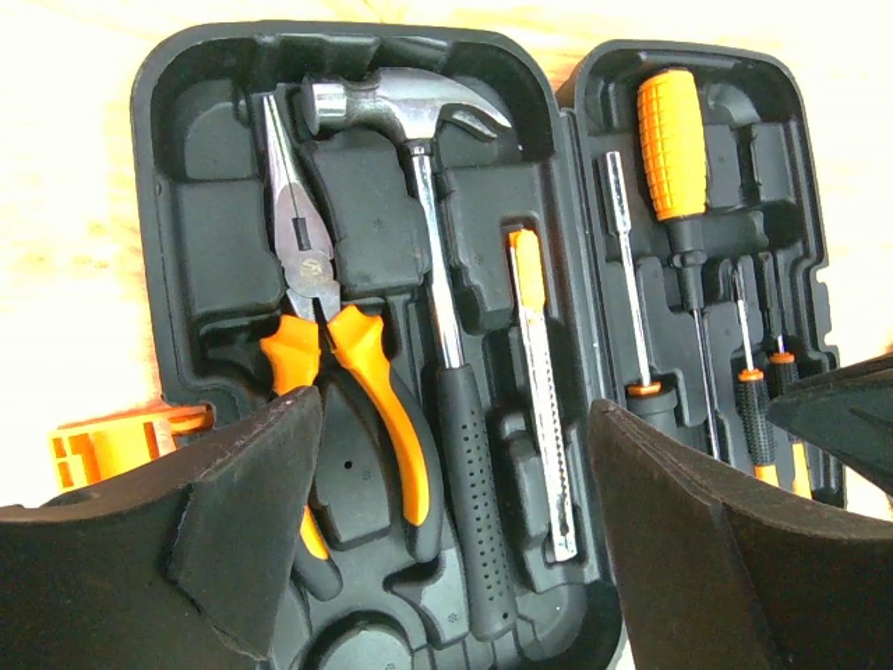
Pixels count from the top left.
Q: Panning which way, right or left, would bring the inner slim screwdriver @ 751,394 through the centre of the view before it exits?
A: Right.
Q: Suppose the picture is rotated 270 degrees clockwise. Is the inner slim screwdriver @ 751,394 then in the bottom or top half?
A: Top.
